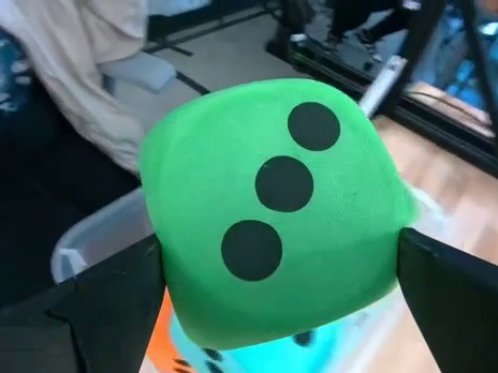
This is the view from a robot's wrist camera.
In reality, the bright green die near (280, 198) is 7.4cm wide.
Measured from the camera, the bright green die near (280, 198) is 10.2cm away.
